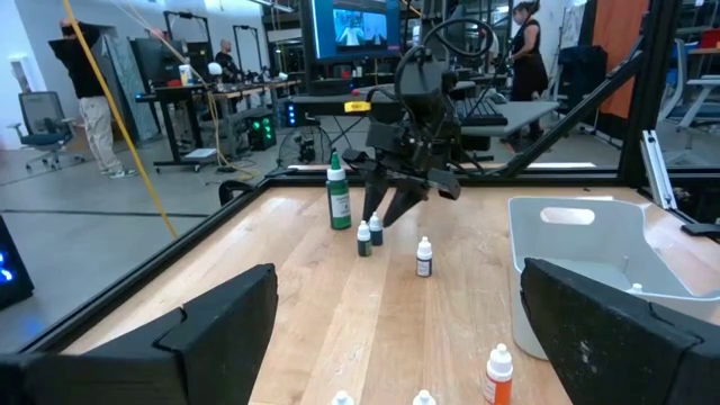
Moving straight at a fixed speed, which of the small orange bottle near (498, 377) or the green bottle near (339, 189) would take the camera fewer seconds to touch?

The small orange bottle

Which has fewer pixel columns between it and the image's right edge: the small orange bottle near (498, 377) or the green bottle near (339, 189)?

The small orange bottle

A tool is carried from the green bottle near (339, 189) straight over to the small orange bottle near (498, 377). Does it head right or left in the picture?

Right

